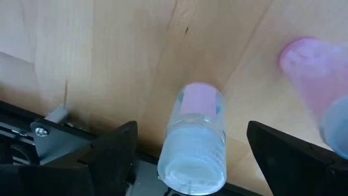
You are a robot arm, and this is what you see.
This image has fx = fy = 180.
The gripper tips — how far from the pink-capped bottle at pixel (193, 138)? 1.2 in, roughly.
